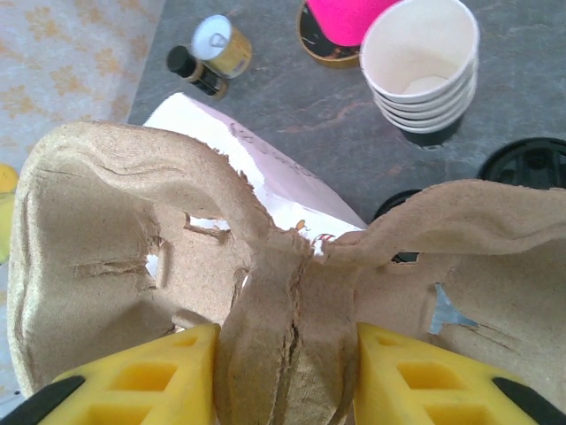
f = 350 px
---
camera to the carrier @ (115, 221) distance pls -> The depth is 11.9 cm.
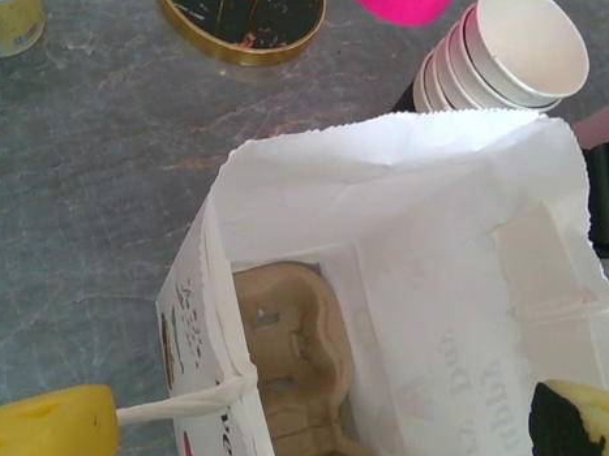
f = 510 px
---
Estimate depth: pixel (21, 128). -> I'd estimate 37.3 cm.
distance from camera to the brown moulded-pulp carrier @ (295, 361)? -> About 36.6 cm from the camera.
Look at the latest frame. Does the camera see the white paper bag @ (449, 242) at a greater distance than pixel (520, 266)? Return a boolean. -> true
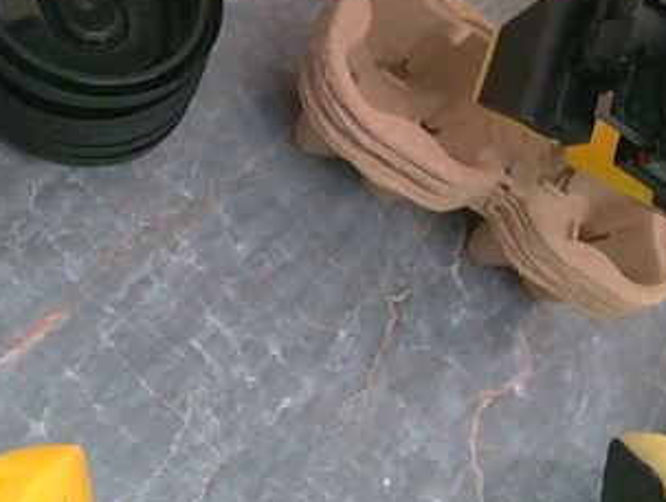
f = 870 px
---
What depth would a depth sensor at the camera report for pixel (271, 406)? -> Somewhere near 35.4 cm.
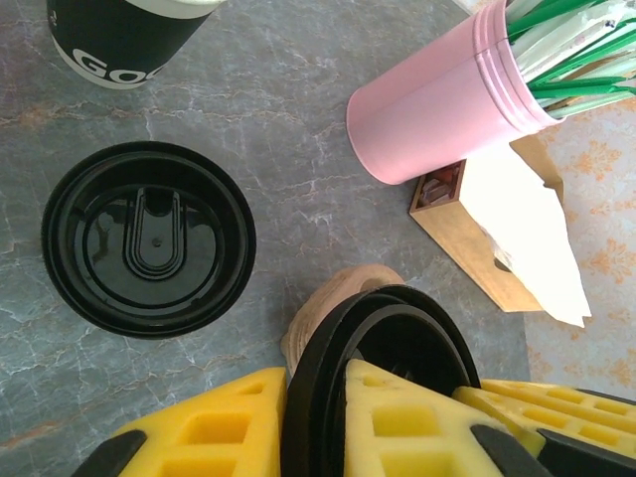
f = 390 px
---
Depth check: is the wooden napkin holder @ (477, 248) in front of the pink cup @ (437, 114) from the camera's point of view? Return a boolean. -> false
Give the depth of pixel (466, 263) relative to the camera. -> I'd say 44.0 cm.
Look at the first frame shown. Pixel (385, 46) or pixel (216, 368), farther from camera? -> Pixel (385, 46) sits farther back.
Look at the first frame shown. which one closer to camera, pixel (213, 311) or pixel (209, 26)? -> It looks like pixel (213, 311) is nearer.
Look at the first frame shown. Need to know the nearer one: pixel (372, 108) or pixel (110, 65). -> Pixel (372, 108), by the look of it.
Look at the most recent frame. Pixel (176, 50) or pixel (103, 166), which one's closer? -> Pixel (103, 166) is closest.
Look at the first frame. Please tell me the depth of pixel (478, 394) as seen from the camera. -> That's 5.9 cm.
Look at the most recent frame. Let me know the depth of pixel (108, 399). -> The depth is 21.6 cm.
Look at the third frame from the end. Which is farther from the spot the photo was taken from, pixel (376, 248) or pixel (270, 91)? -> Pixel (270, 91) sits farther back.
